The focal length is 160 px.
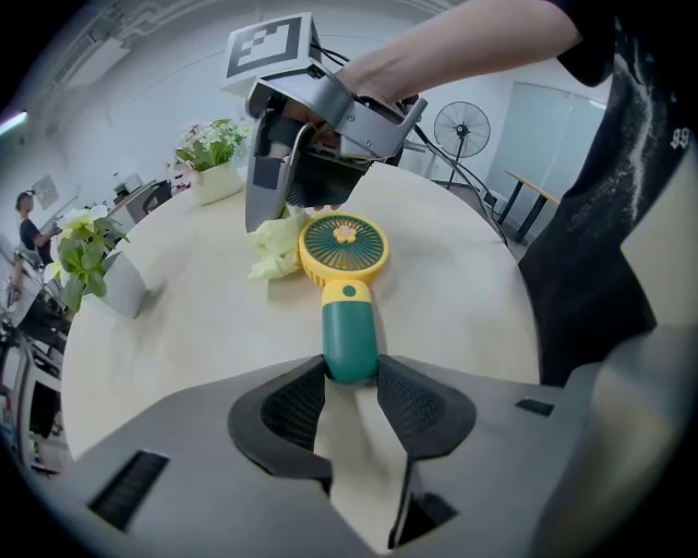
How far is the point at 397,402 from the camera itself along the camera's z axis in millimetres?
84

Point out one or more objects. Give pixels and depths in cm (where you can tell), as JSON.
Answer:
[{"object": "cloth", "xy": [279, 249], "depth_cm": 13.7}, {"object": "fan", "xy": [348, 299], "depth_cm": 12.3}, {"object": "table", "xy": [185, 338]}]

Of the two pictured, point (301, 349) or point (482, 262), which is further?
point (482, 262)

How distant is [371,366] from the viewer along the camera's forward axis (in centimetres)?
10.6

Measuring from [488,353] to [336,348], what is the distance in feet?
0.46

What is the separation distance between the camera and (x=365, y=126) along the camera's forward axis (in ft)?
0.31

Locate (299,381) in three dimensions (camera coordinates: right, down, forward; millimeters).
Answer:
(-27, 58, 80)

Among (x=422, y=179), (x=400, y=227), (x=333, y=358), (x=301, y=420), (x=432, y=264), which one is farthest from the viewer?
(x=422, y=179)

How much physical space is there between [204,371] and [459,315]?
24.1 cm

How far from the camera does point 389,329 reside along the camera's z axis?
5.37 inches

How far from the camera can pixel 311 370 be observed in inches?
3.71

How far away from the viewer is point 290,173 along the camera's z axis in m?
0.11

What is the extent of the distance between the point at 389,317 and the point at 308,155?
0.525ft

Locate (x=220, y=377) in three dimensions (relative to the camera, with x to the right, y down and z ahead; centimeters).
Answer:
(-10.3, 8.1, 10.2)

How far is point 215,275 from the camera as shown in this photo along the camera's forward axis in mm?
168

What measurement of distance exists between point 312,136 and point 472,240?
265mm

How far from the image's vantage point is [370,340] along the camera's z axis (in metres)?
0.11

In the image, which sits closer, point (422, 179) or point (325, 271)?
point (325, 271)
